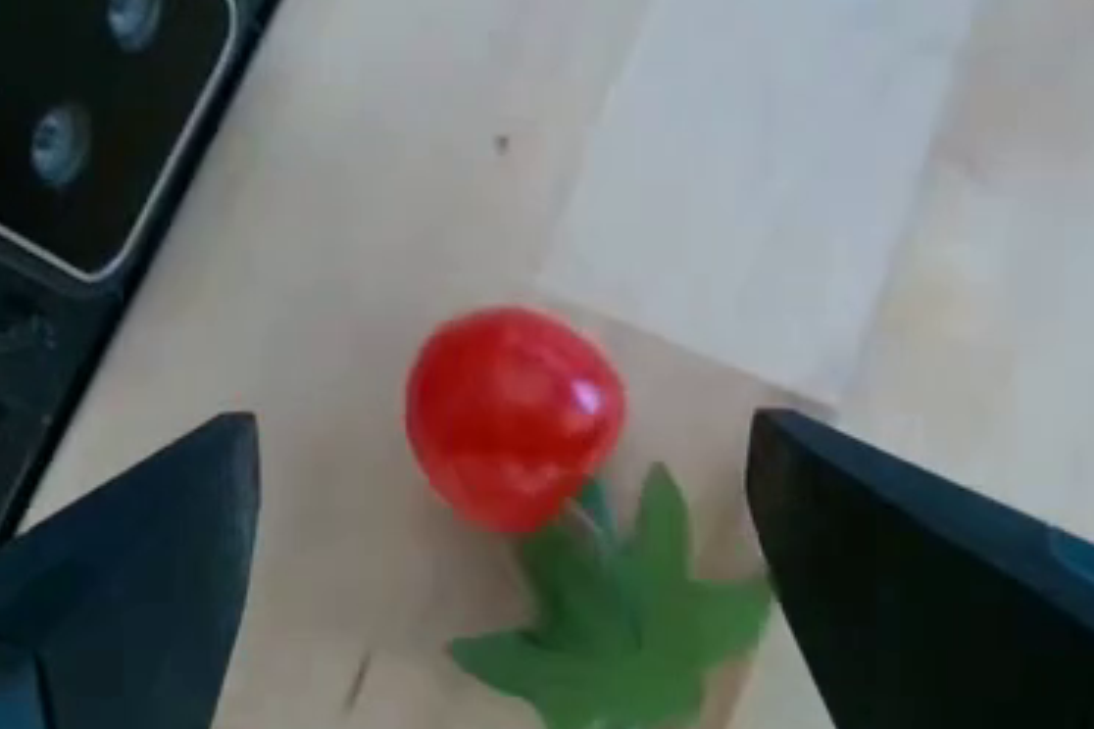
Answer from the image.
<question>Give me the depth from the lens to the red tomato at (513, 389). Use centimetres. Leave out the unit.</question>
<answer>11.1</answer>
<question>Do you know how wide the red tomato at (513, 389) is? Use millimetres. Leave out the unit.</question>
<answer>25</answer>
